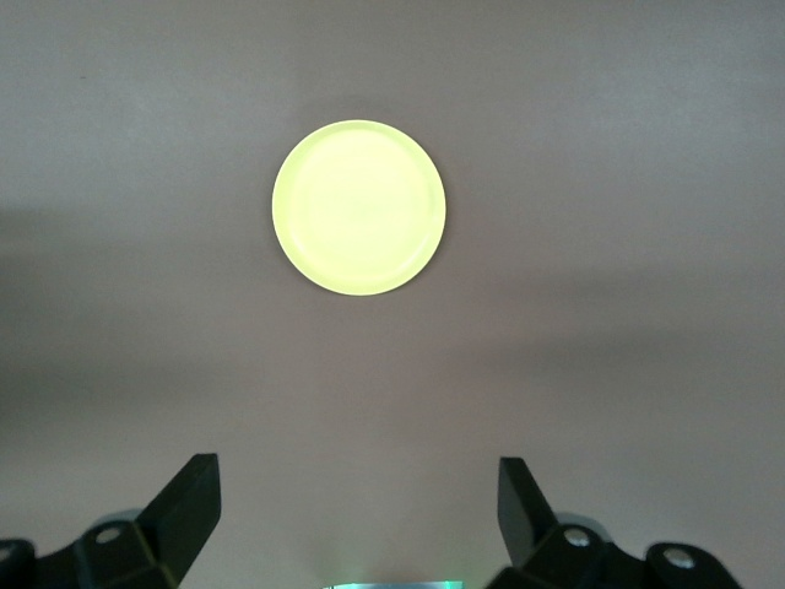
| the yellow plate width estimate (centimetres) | 18.5 |
